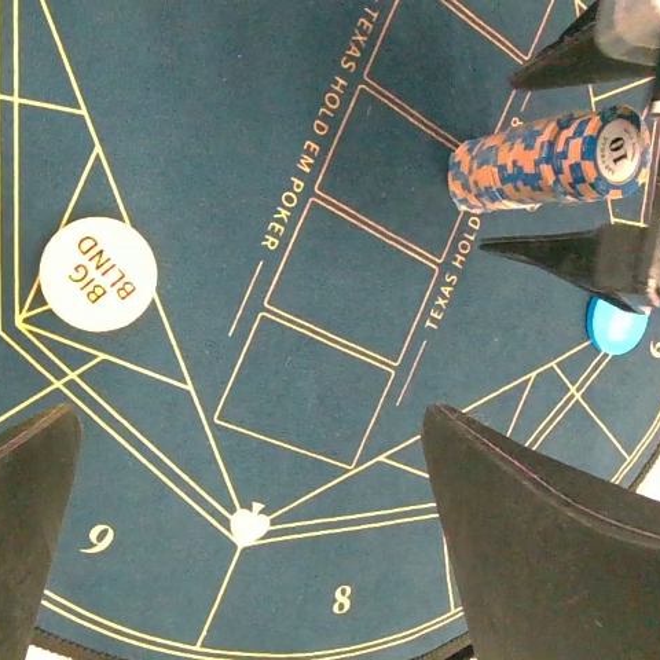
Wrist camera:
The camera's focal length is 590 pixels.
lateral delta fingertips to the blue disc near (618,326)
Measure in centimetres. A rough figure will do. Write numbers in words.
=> right twenty-three centimetres
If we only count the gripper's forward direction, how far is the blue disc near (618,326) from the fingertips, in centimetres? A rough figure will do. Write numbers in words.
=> seventeen centimetres
